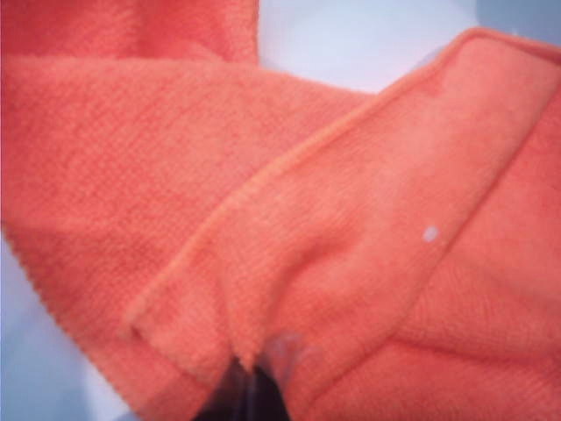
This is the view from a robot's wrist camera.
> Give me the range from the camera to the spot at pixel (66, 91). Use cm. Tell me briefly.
The depth of the spot at pixel (66, 91) is 10.8 cm.
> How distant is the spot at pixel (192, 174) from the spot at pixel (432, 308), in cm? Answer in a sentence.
The estimated distance from the spot at pixel (192, 174) to the spot at pixel (432, 308) is 8.7 cm.
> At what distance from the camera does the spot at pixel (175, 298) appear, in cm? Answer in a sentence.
The distance from the camera to the spot at pixel (175, 298) is 10.9 cm.
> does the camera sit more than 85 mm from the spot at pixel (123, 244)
yes
